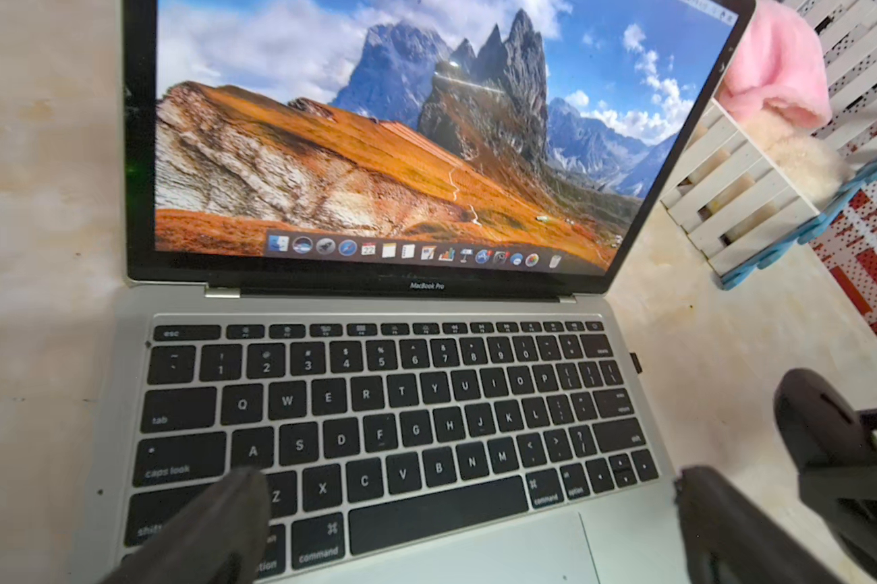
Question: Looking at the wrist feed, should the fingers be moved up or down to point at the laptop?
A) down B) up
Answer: B)

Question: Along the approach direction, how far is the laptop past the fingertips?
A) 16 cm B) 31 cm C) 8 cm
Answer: A)

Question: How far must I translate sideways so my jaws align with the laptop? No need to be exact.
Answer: 2 cm left.

